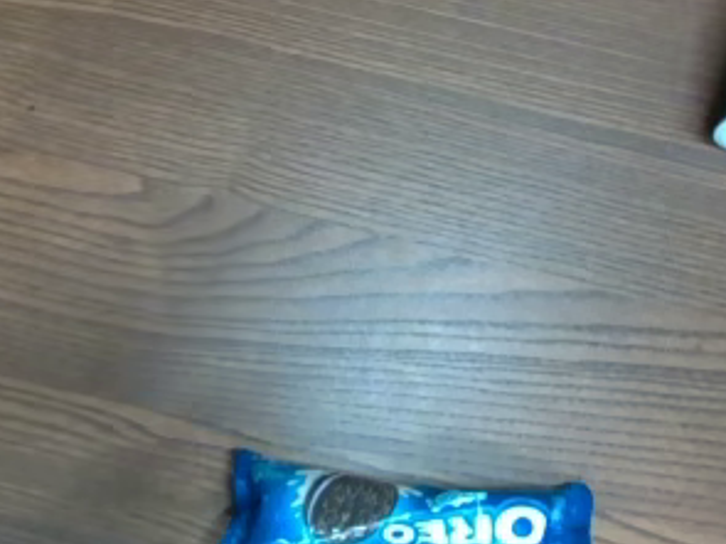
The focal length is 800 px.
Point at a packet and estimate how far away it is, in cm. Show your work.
Location: (316, 518)
Edges: (234, 507), (589, 542)
Span in the image = √((589 − 234)² + (542 − 507)²) = 357 px
Actual span ≈ 18.3 cm
Distance = focal length × actual span ÷ span in the image = 800 × 18.3 ÷ 357 = 41.0 cm
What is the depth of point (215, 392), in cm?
43.5
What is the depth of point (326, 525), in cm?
39.4
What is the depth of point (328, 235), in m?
0.444
